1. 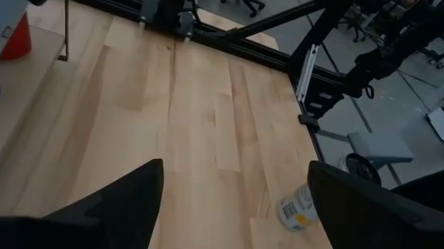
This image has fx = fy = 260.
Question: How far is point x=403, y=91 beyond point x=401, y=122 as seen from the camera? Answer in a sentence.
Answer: I'd say 0.66m.

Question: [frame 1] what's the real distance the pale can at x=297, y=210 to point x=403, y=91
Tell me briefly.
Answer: Estimated: 4.12m.

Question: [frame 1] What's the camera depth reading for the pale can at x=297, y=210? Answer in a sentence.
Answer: That's 0.39m.

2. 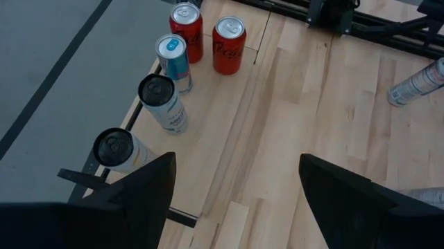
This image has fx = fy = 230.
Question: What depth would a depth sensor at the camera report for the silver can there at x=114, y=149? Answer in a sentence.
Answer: The silver can there at x=114, y=149 sits about 0.30m away.

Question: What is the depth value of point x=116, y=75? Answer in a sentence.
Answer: Point x=116, y=75 sits about 1.48m away.

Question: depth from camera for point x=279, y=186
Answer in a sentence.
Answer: Its depth is about 0.49m.

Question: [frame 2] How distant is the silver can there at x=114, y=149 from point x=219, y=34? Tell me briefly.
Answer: About 0.27m, straight-line.

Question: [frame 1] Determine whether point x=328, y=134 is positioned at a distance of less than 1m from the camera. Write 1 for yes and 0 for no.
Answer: 0

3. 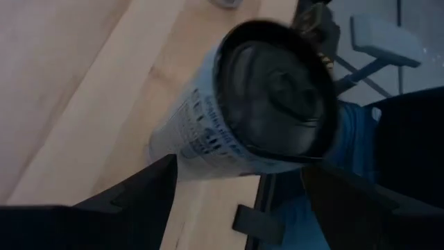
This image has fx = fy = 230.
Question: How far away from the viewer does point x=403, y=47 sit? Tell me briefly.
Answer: Approximately 0.51m.

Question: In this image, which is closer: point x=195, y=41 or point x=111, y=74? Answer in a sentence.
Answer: Point x=111, y=74 is nearer the lens.

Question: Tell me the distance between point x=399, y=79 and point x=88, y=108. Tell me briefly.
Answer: Looks like 2.71m.

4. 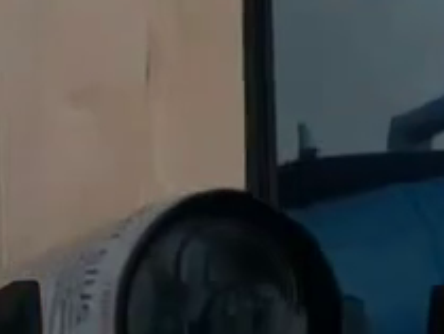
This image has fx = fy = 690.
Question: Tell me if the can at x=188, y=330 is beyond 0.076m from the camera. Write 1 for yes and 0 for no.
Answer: 1

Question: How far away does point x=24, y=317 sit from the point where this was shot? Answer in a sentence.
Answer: I'd say 0.09m.

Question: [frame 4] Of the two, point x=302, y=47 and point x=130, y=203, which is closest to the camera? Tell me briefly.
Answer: Point x=130, y=203, it seems.

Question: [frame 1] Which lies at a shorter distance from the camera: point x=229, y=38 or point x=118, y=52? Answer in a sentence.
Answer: That would be point x=118, y=52.

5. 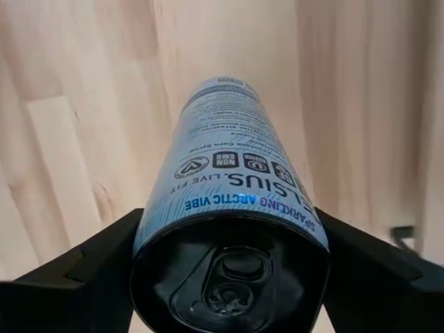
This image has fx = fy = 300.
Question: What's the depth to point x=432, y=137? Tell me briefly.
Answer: Approximately 0.21m.

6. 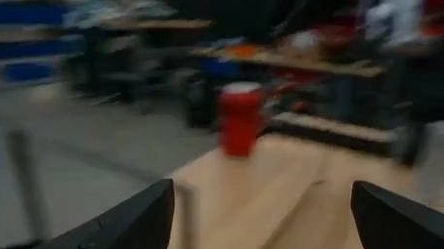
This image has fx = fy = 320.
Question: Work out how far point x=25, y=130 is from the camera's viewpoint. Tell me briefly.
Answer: Depth: 3.19m.

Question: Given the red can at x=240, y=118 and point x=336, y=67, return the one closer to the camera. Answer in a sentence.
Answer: The red can at x=240, y=118 sits closer.

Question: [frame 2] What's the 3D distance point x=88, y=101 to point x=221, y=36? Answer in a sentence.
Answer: They're about 1.31m apart.

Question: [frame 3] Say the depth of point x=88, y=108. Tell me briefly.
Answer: Roughly 0.20m.

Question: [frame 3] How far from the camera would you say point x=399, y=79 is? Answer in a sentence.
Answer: The camera is 2.15m from point x=399, y=79.

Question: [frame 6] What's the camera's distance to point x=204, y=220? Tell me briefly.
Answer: Roughly 0.38m.

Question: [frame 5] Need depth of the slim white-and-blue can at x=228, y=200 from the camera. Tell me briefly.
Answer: Maybe 0.07m.

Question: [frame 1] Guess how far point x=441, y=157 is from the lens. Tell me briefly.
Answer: Looks like 2.84m.

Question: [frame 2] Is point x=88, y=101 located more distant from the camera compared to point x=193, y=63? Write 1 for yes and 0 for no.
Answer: 1

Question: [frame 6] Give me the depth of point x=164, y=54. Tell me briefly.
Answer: Around 4.07m.

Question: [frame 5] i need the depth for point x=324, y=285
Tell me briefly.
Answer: Around 0.08m.

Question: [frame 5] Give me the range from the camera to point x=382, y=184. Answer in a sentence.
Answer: It's 0.27m away.

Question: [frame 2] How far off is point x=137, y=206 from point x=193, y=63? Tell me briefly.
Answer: Somewhere around 0.50m.

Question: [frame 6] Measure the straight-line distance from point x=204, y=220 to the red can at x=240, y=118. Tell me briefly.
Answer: About 0.20m, straight-line.

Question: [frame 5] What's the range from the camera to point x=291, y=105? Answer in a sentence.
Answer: I'd say 0.25m.

